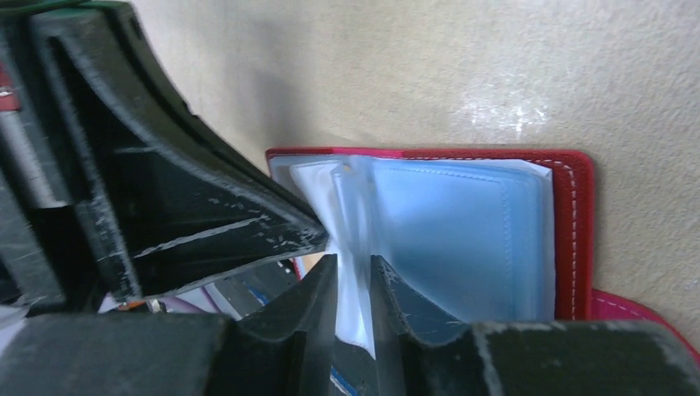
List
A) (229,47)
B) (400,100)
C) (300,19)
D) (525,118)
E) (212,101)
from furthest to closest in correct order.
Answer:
(212,101) → (229,47) → (300,19) → (400,100) → (525,118)

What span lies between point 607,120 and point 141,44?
0.478ft

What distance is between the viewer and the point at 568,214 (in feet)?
0.311

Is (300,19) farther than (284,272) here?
No

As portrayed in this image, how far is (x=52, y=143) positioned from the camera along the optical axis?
0.094 metres

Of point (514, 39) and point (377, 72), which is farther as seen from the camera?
point (377, 72)

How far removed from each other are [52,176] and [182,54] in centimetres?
17.4

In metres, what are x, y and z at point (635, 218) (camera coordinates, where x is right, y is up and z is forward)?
(0.068, -0.004, 0.087)

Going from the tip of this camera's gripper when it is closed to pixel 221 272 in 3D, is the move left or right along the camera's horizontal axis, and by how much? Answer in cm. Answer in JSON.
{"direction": "left", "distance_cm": 5.5}

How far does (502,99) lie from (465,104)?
0.037 ft

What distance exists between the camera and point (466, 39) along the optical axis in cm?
9.9

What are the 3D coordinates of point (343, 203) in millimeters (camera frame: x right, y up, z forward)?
(-6, 0, 161)

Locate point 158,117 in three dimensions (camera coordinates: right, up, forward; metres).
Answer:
(-0.065, 0.028, 0.116)

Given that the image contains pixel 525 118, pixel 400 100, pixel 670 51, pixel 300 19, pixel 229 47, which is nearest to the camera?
pixel 670 51

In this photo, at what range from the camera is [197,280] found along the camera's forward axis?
147mm

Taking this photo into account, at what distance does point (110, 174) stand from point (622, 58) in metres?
0.143

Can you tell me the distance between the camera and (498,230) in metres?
0.111

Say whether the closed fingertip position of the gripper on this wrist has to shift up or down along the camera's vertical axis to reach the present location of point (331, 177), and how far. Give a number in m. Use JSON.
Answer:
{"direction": "up", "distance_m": 0.037}

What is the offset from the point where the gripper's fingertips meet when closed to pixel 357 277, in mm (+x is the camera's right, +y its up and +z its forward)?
(2, -9, 22)

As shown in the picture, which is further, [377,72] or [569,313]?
[377,72]

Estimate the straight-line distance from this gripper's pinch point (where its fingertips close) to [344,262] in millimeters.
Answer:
22

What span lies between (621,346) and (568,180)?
0.071 m

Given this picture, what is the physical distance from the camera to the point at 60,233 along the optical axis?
11.1 cm

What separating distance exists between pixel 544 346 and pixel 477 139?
0.283ft

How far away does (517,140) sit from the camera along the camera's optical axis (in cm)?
10.0

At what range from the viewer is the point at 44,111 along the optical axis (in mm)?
91

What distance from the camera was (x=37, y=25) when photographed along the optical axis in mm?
85
